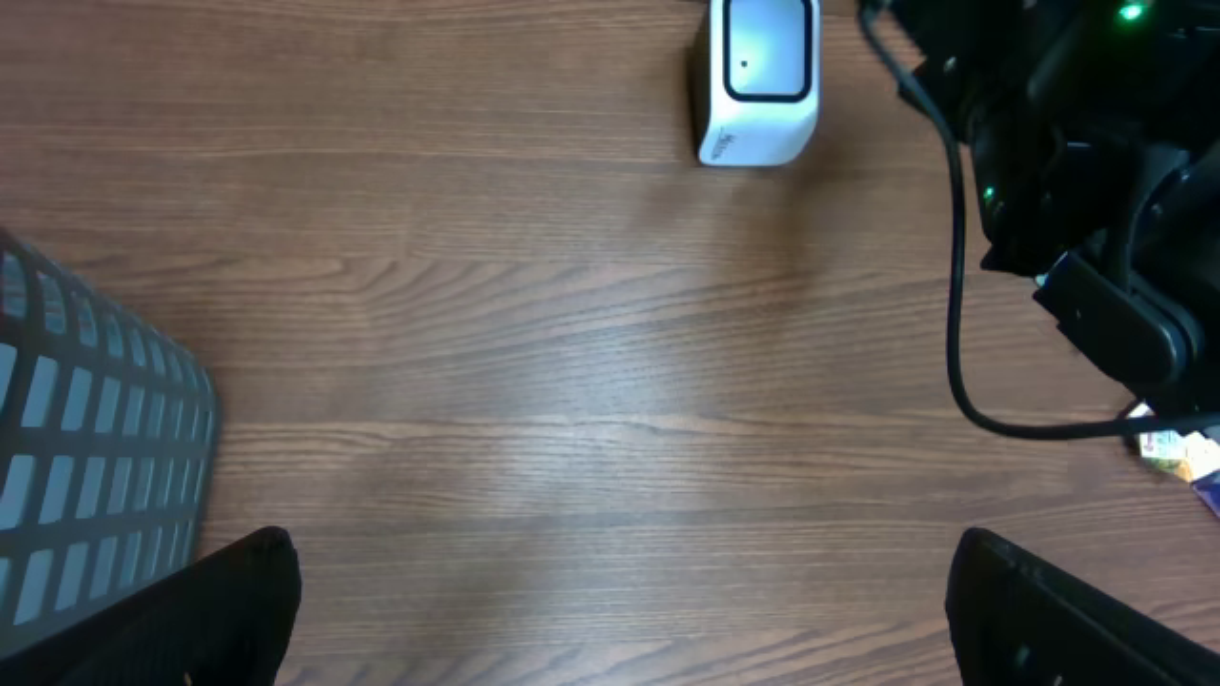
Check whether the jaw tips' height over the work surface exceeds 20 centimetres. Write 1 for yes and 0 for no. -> 1
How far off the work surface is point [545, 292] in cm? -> 0 centimetres
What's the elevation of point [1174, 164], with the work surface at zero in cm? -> 30 centimetres
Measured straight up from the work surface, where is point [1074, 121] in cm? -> 29 centimetres
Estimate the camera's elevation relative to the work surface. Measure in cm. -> 47 centimetres
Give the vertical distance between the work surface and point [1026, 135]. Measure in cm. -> 27 centimetres
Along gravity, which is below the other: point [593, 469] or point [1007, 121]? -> point [593, 469]
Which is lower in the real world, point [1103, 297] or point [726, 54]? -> point [726, 54]
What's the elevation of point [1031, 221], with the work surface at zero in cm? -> 26 centimetres
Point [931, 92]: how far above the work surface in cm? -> 21 centimetres
